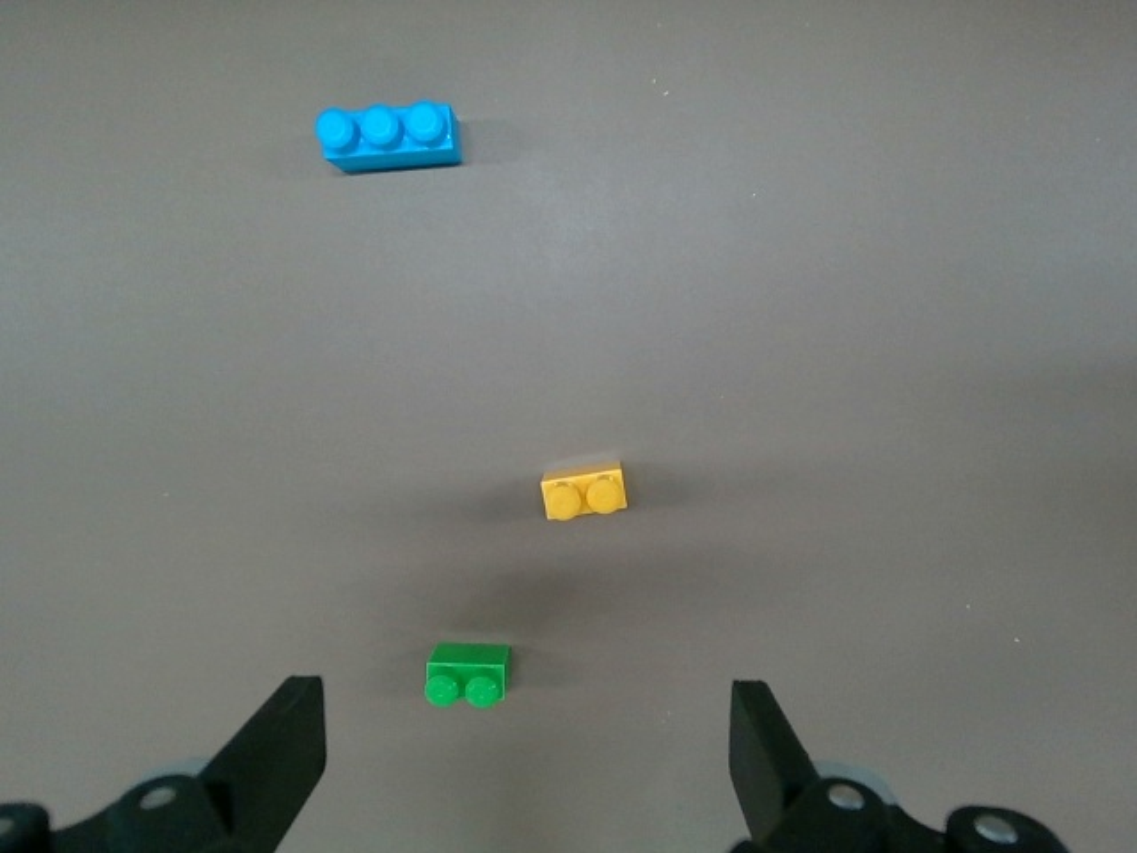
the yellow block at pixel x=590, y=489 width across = 4 centimetres.
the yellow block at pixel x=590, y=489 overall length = 6 centimetres.
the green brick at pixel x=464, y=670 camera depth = 55 centimetres.
